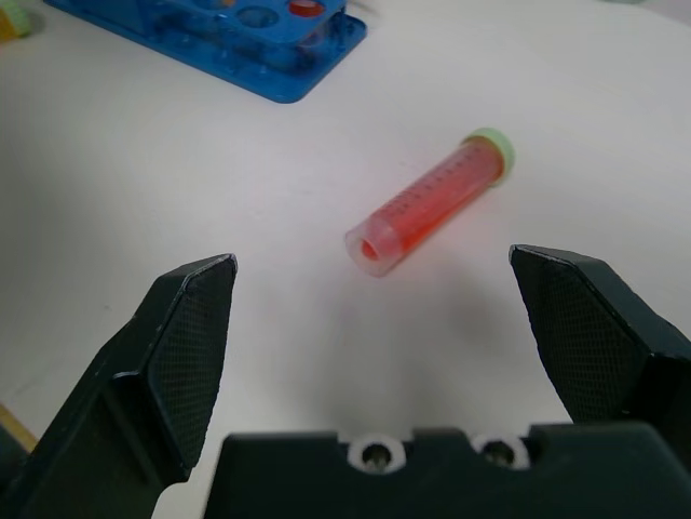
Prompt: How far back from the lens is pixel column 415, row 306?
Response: 0.208 m.

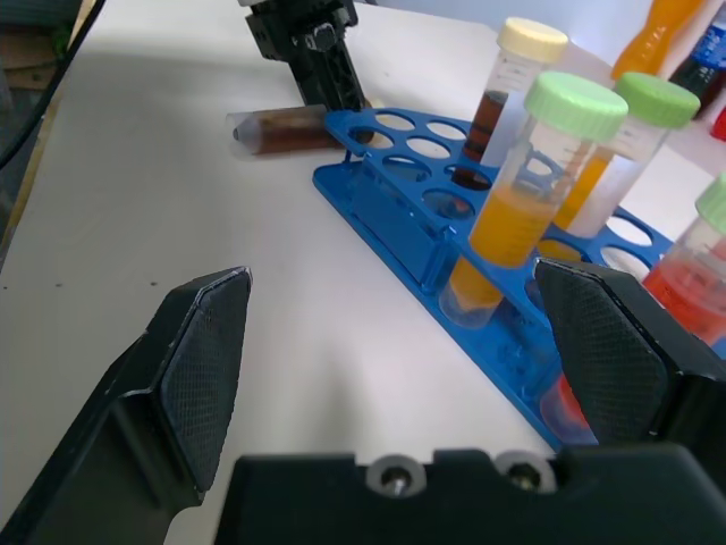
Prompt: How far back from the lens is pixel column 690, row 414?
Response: 0.062 m.

